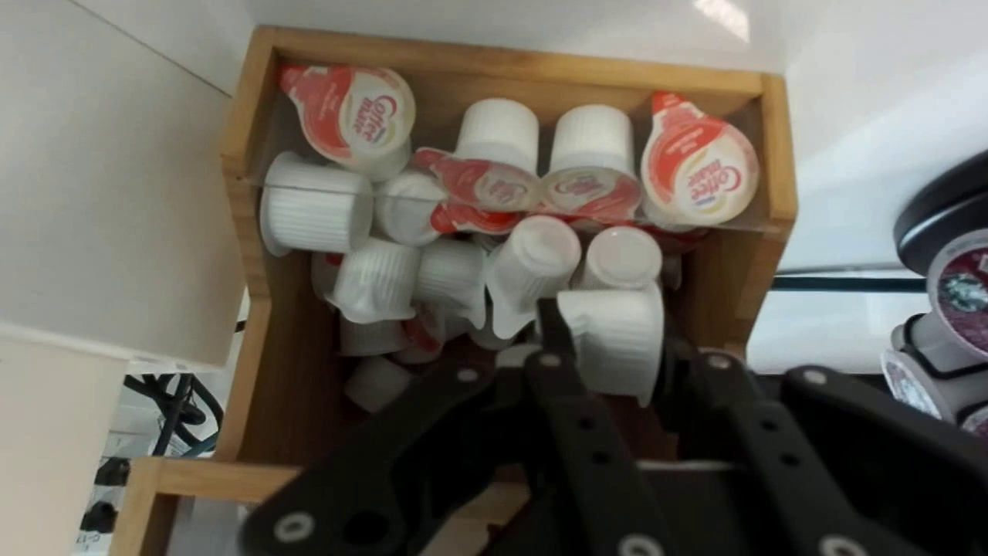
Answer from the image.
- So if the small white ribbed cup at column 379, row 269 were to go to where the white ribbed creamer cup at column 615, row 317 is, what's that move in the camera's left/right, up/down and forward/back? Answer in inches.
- 3.0 inches right; 0.6 inches down; 1.7 inches back
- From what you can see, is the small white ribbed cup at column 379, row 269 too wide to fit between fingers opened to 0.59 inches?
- yes
